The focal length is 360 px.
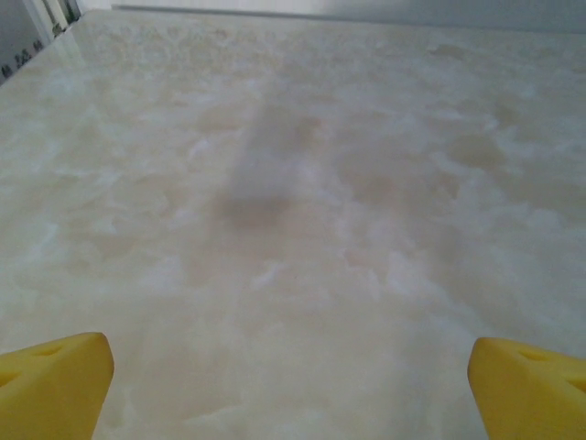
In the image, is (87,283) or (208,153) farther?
(208,153)

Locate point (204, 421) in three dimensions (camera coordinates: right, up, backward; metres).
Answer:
(-0.030, -0.072, -0.130)

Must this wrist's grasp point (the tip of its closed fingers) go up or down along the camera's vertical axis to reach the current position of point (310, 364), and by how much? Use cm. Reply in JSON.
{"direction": "down", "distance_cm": 2.2}

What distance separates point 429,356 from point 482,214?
0.303 feet

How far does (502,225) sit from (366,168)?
0.265 feet

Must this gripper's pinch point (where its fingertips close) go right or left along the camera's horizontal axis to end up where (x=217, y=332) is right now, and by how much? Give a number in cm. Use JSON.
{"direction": "left", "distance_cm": 3.0}

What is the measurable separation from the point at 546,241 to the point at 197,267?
0.179 metres

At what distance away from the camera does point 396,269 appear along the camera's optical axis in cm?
17.4

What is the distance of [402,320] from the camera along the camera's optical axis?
157 millimetres

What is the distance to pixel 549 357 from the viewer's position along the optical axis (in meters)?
0.078

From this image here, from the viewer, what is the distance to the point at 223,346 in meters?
0.148

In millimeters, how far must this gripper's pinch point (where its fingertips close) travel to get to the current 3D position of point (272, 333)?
61

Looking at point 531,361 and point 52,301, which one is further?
point 52,301

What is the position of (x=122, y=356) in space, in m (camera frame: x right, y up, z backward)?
(-0.067, -0.054, -0.145)

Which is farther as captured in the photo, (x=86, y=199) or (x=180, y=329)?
(x=86, y=199)

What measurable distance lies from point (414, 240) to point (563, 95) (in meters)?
0.209

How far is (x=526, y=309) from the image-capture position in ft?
0.528

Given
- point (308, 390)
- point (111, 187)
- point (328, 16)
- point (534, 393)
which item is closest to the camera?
point (534, 393)

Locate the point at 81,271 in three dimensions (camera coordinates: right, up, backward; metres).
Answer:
(-0.098, -0.023, -0.171)

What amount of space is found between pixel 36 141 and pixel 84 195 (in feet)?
0.232

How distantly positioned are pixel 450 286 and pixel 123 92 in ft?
0.867

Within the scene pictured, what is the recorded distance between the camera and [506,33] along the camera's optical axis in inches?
13.89

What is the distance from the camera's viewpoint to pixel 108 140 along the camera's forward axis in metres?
0.236

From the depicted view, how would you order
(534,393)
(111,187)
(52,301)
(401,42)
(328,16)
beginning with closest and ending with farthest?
(534,393) → (52,301) → (111,187) → (401,42) → (328,16)

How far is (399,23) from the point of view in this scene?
0.395 m

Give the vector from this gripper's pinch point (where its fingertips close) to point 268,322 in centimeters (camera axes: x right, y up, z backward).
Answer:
(-0.9, -0.9, -6.2)

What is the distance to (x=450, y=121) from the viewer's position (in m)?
0.254
